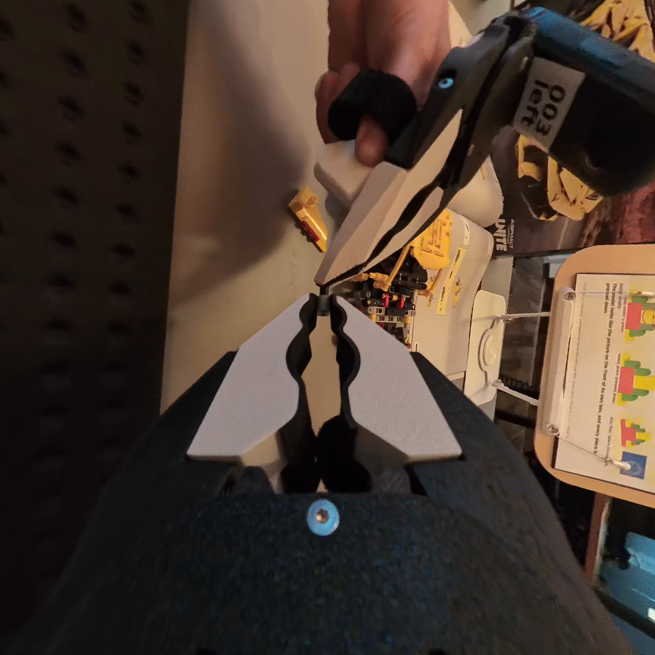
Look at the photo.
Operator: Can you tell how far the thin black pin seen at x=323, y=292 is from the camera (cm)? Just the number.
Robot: 14.7
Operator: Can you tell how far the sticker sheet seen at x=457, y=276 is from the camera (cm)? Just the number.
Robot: 42.3
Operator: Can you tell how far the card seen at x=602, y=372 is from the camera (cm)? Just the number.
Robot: 37.9
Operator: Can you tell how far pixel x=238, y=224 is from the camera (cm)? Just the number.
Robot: 21.2
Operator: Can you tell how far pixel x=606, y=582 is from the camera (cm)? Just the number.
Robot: 162.9
